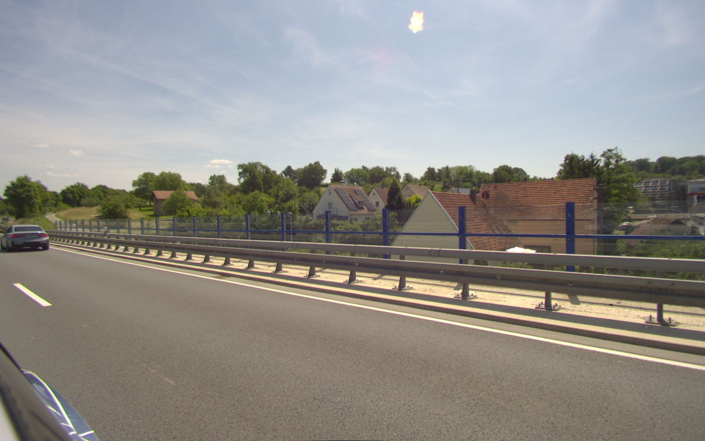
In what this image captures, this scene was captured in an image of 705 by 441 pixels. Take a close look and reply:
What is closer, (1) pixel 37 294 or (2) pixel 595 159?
(1) pixel 37 294

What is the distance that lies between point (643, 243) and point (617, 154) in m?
42.9

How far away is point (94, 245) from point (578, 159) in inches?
2575

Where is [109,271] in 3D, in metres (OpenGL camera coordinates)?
(-7.57, -1.61, -11.66)

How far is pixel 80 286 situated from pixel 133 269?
3303mm

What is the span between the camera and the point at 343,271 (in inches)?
368

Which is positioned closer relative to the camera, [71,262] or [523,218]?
[71,262]

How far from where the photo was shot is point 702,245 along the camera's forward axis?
2328 centimetres

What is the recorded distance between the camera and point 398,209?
65.6 meters

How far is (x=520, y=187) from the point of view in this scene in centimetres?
5468

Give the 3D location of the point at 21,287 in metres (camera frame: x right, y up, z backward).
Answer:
(-7.64, -1.55, -8.59)

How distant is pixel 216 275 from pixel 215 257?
3611mm

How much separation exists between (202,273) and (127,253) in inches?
353

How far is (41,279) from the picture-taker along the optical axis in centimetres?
982

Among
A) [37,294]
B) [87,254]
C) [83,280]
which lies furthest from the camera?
[87,254]

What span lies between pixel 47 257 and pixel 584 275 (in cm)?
2080

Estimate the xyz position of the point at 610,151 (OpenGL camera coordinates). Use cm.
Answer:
(5021, 1255, -6977)

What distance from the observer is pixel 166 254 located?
1595 cm

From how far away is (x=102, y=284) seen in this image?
29.3ft

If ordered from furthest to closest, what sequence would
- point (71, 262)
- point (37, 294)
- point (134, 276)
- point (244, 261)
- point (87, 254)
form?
point (87, 254), point (71, 262), point (244, 261), point (134, 276), point (37, 294)

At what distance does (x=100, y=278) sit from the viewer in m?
9.96

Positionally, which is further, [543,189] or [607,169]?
[607,169]

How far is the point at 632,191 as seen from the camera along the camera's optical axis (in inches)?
2695
